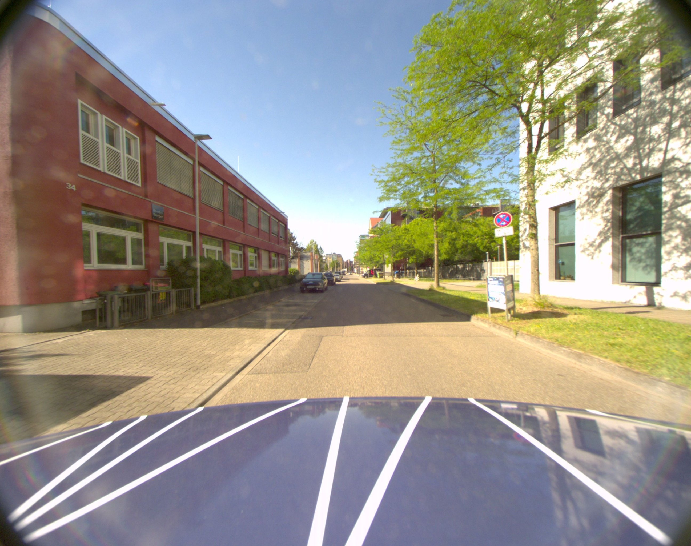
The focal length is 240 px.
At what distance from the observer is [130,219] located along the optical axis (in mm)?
8705

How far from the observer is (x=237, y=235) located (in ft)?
55.3

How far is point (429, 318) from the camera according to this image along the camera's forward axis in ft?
29.3

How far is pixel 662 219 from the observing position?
26.1ft

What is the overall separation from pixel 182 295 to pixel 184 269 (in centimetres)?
103

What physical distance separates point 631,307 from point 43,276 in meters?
18.5

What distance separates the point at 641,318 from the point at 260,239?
73.1 feet

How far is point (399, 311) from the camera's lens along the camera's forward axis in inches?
410

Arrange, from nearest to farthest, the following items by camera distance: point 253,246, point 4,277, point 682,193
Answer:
point 4,277, point 682,193, point 253,246

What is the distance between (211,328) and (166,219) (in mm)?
6304

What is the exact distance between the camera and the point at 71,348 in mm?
5394

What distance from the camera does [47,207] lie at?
6.35m

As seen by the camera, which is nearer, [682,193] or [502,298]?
[502,298]

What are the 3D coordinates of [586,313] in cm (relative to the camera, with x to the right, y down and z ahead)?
(782, 124, 791)

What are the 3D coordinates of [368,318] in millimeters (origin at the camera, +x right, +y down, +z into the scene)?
(793, 1578, 8852)

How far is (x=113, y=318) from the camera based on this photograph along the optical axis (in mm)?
6500

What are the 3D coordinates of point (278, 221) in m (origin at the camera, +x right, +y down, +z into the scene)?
(-7.67, -6.04, 27.19)

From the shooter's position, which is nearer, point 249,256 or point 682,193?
point 682,193

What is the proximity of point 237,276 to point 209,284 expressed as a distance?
677 centimetres

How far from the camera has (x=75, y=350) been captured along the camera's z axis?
5.20 metres

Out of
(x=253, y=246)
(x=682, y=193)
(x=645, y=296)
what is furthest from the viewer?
(x=253, y=246)

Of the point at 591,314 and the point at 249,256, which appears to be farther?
the point at 249,256

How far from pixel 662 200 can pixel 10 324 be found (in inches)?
757
